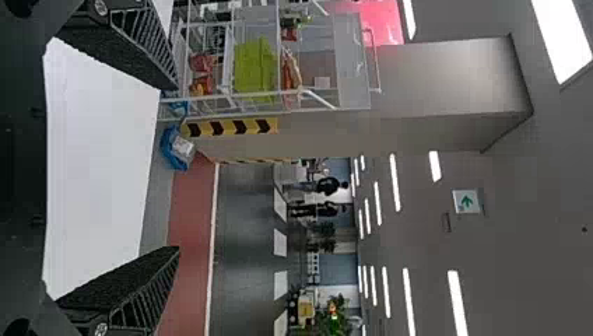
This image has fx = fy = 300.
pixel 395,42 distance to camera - 2764 millimeters
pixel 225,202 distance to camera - 3727 millimeters
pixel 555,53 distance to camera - 2019 millimeters
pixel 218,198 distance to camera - 3487 millimeters
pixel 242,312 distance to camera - 4101 millimeters
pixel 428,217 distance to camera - 4749 millimeters
